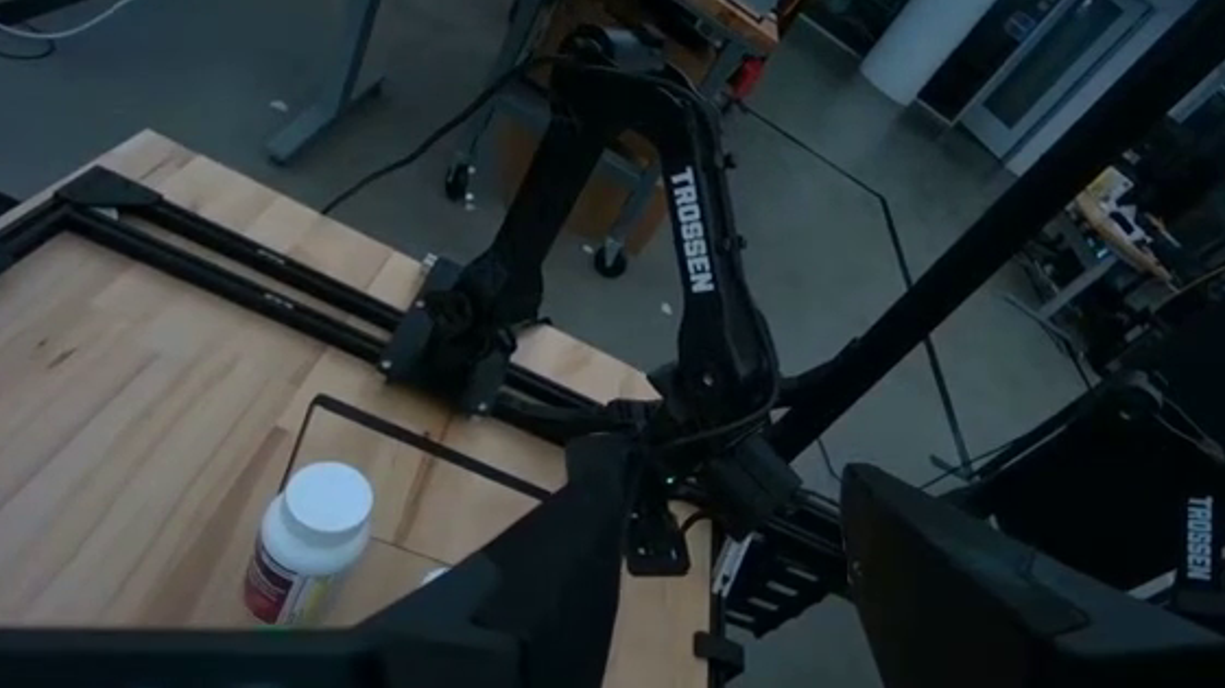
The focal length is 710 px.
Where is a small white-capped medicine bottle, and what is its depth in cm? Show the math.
Pixel: (315, 527)
Edge pixels: (260, 528), (357, 560)
Apparent span = sqrt((357 - 260)^2 + (560 - 528)^2) = 102 px
Physical span: about 6.3 cm
Depth = focal length * physical span / apparent span = 710 * 6.3 / 102 = 43.9 cm
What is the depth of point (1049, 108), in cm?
599.0
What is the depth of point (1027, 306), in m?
5.370
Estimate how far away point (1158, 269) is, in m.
4.758
